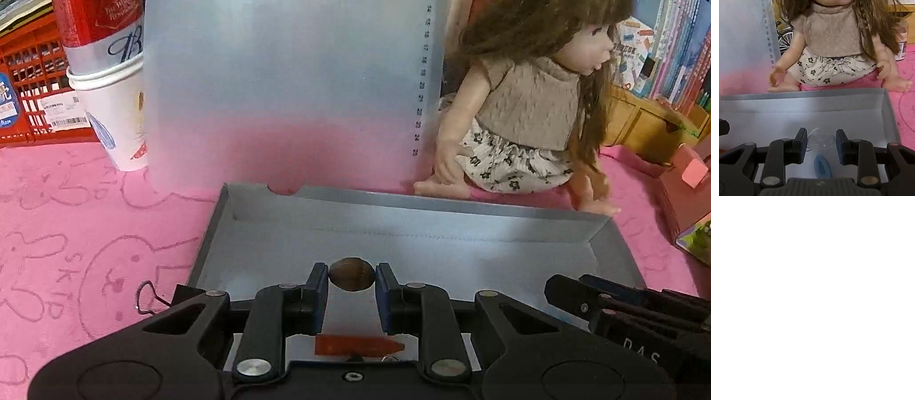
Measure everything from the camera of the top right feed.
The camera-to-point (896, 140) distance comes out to 5.4 in.
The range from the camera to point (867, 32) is 8.5 in.
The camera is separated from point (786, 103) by 8.7 in.
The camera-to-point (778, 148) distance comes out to 3.3 in.
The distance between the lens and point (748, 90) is 11.6 in.
